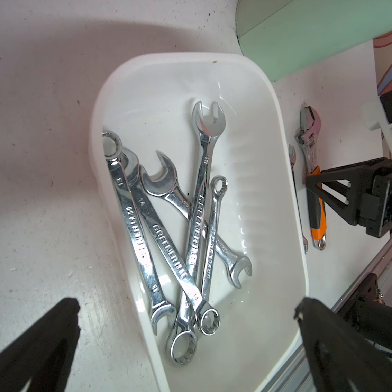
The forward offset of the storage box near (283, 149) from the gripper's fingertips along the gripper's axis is 14 cm.
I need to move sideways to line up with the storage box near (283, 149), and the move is 9 cm to the right.
